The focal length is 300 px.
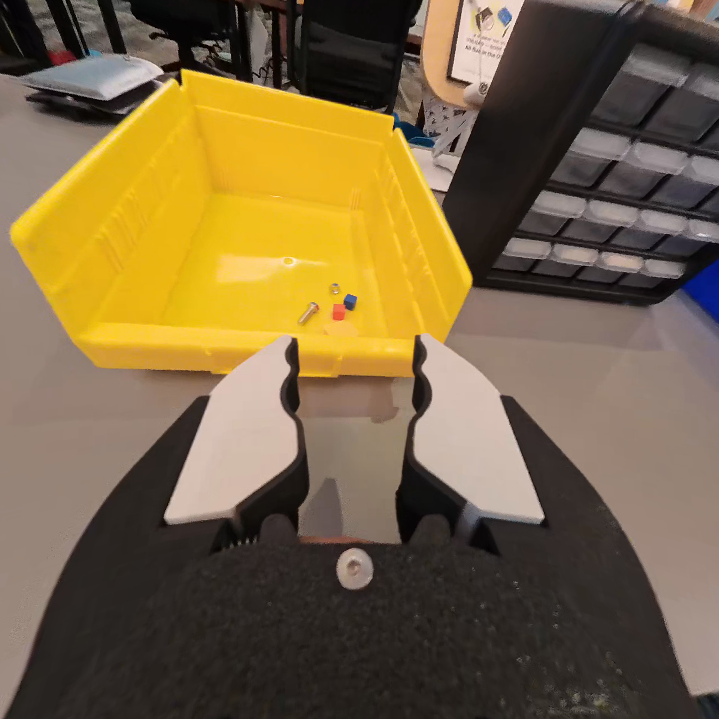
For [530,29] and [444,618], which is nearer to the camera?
[444,618]

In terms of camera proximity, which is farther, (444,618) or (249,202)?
(249,202)

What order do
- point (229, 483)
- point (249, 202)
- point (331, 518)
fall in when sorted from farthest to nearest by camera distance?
point (249, 202) > point (331, 518) > point (229, 483)

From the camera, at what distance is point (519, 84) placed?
27.3cm

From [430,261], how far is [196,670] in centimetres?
21.5

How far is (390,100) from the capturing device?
1.538 m

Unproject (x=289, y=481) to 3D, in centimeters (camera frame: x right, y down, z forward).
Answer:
(-1.6, 2.8, 6.9)

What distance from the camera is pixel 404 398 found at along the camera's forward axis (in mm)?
236

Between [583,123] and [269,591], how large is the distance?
12.72 inches

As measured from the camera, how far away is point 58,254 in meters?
0.142

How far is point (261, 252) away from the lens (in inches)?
12.06

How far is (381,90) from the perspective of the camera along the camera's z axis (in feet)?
4.936

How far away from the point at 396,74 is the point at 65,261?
190.8 centimetres

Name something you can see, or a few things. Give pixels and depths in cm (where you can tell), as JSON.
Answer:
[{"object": "pale yellow disc", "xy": [340, 329]}, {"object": "bolt", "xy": [308, 312], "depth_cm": 25.9}, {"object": "grey table", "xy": [583, 408], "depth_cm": 26.5}, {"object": "flat grey pack", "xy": [93, 76], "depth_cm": 41.2}, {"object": "yellow bin", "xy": [117, 249], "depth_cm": 18.4}, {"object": "black drawer cabinet", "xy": [607, 182], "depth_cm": 27.0}]

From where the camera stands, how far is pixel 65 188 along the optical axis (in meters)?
0.147

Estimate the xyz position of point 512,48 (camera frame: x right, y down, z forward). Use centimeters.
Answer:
(14.5, -29.7, 28.7)

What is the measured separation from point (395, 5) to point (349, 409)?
6.045 feet

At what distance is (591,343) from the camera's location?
1.062 feet
